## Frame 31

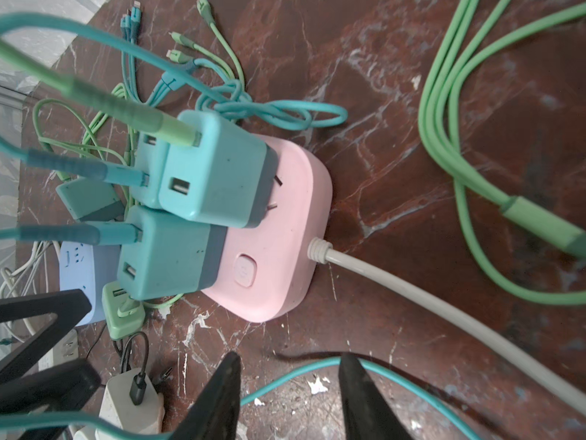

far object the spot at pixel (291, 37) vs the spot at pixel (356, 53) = The spot at pixel (291, 37).
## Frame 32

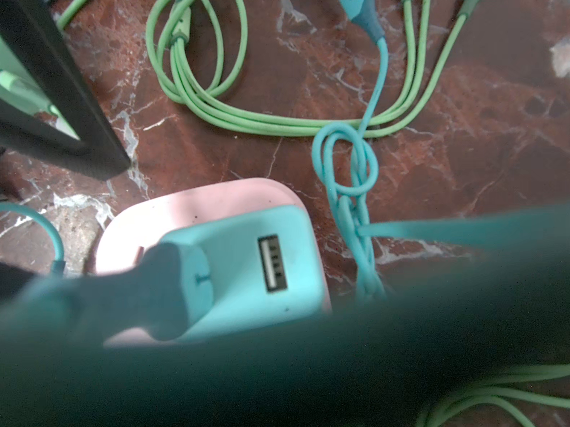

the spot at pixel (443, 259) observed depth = 138 mm.
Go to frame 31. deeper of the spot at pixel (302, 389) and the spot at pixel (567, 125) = The spot at pixel (302, 389).
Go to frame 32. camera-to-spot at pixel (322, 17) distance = 149 mm.
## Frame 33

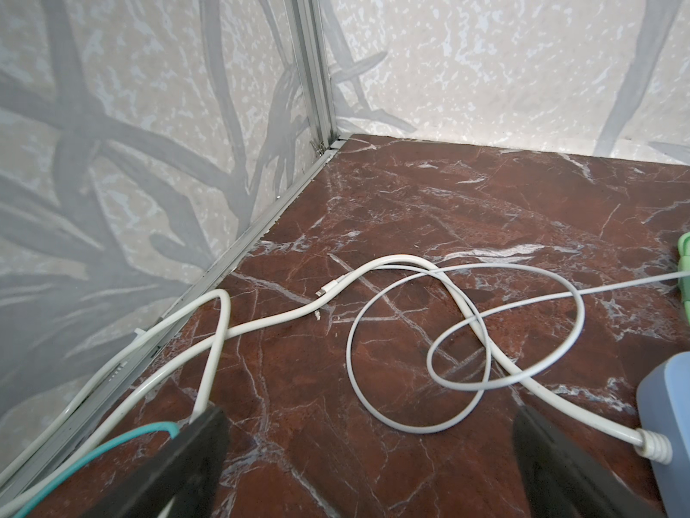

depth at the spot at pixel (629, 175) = 285 mm.
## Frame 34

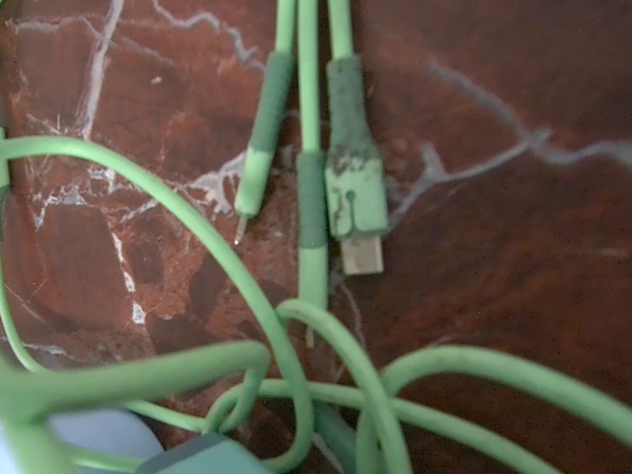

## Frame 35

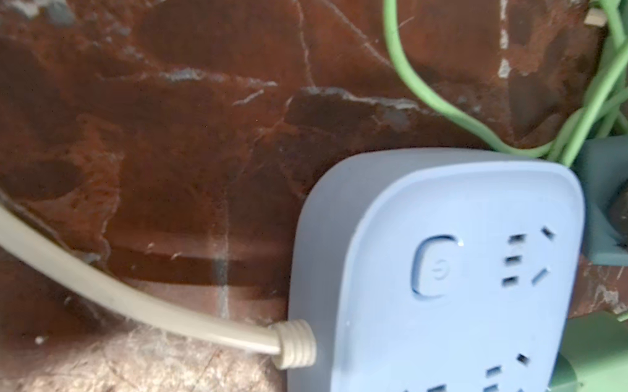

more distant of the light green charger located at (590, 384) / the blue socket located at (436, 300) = The light green charger.
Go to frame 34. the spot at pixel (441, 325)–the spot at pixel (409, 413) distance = 18 mm.
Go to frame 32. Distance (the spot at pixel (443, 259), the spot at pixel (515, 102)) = 94 mm.
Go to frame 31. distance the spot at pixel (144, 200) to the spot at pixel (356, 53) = 137 mm.
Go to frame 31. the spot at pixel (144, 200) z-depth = 114 mm.
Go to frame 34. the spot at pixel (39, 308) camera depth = 137 mm.
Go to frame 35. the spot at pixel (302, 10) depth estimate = 114 mm.
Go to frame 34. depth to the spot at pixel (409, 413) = 91 mm.
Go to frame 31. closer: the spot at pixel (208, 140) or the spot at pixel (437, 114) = The spot at pixel (208, 140).
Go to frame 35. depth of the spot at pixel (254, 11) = 108 mm.
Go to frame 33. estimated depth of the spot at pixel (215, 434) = 93 mm.
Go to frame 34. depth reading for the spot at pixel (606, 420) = 82 mm.
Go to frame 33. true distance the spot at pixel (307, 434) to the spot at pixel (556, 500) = 132 mm.
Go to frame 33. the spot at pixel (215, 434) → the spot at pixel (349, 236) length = 209 mm.
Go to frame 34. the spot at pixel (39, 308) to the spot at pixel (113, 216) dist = 52 mm.
